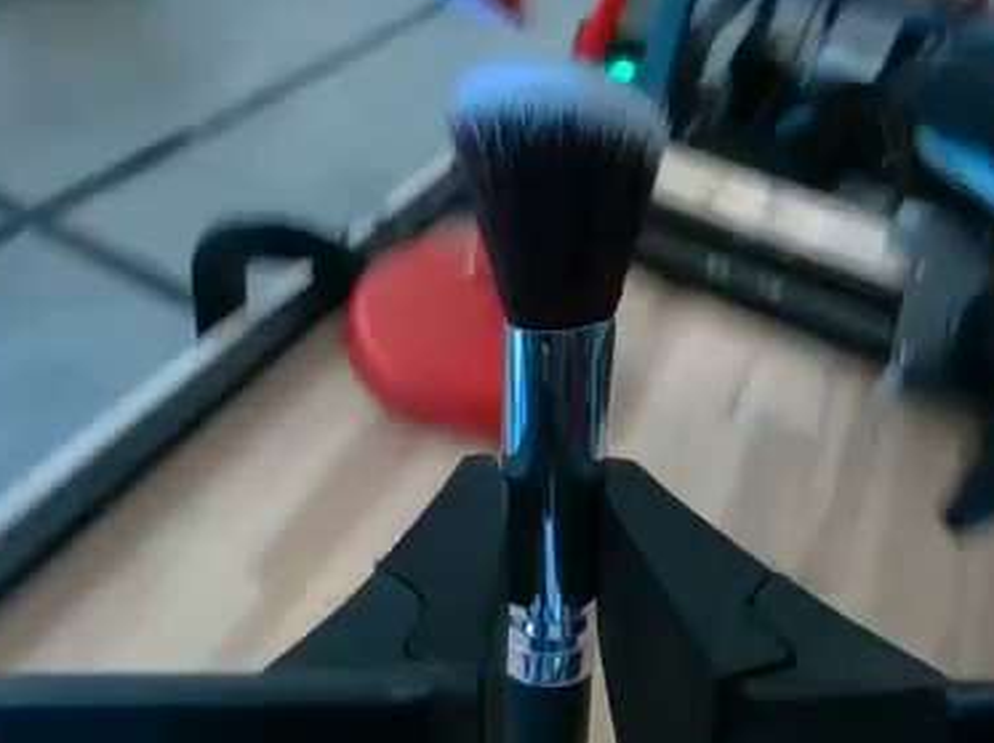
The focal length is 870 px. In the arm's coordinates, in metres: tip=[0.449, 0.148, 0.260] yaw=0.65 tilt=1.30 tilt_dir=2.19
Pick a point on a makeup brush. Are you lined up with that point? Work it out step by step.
Makeup brush: pixel (550, 350)
Spot straight below the gripper: (563, 506)
Error right in the picture ≈ -0.005 m
Error up in the picture ≈ 0.000 m
Picture right, in the arm's axes = (cos(yaw), sin(yaw)) = (cos(0.65), sin(0.65)) = (0.796, 0.605)
Picture up, in the arm's axes = (-sin(yaw), cos(yaw)) = (-0.605, 0.796)
Move = error right × picture right + error up × picture up = -0.005 × (0.796, 0.605) + 0.000 × (-0.605, 0.796) = (-0.004, -0.003) m
Target = tip + move = (0.449, 0.148) + (-0.004, -0.003) = (0.445, 0.145) m
Distance to move = √((-0.004)² + (-0.003)²) = 0.005 m
Lined up (within 0.02 m)? 0.005 < 0.02, so yes
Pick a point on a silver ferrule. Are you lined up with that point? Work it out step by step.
Silver ferrule: pixel (544, 568)
Spot straight below the gripper: (563, 506)
Error right in the picture ≈ -0.002 m
Error up in the picture ≈ -0.010 m
Picture right, in the arm's axes = (cos(yaw), sin(yaw)) = (cos(0.65), sin(0.65)) = (0.796, 0.605)
Picture up, in the arm's axes = (-sin(yaw), cos(yaw)) = (-0.605, 0.796)
Move = error right × picture right + error up × picture up = -0.002 × (0.796, 0.605) + (-0.010) × (-0.605, 0.796) = (0.004, -0.009) m
Target = tip + move = (0.449, 0.148) + (0.004, -0.009) = (0.453, 0.139) m
Distance to move = √(0.004² + (-0.009)²) = 0.010 m
Lined up (within 0.02 m)? 0.010 < 0.02, so yes
